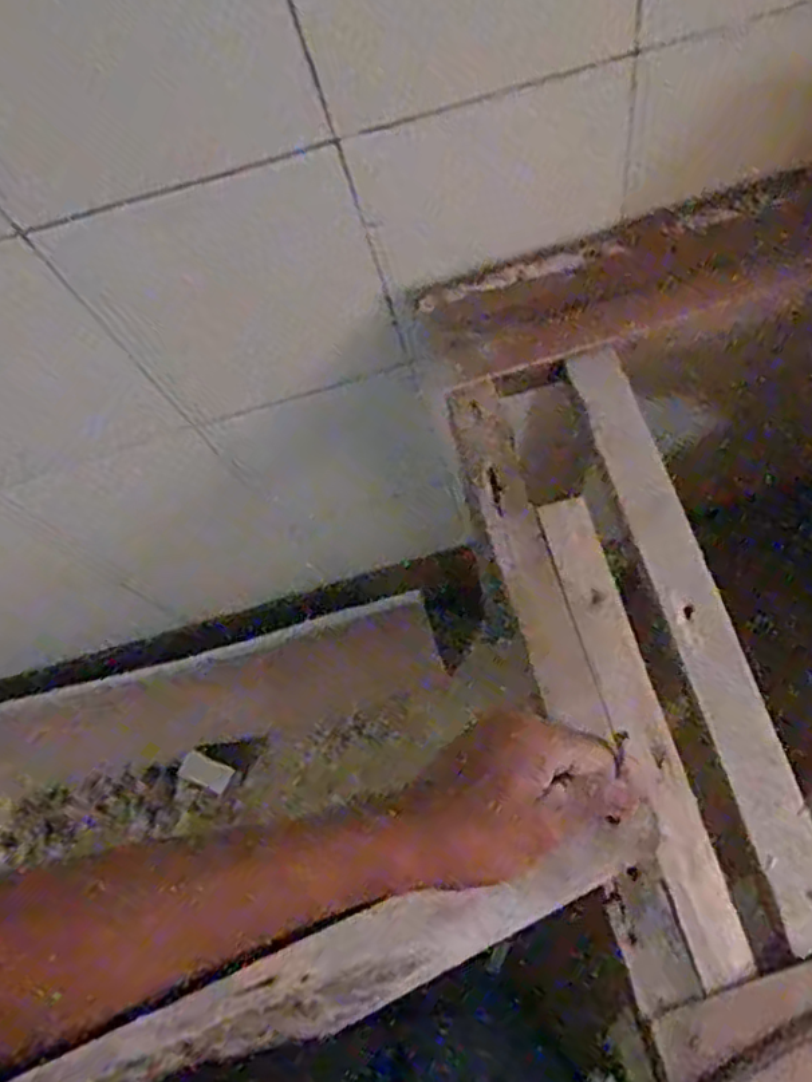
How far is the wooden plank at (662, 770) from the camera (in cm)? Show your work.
Edges: (558, 502), (731, 983)
Physical size ≈ 33.4 cm
Size in pixels = √((731 - 558)² + (983 - 502)²) = 511 px
Focal length ≈ 820 px
Depth = focal length × physical size / size in pixels = 820 × 33.4 / 511 = 53.6 cm
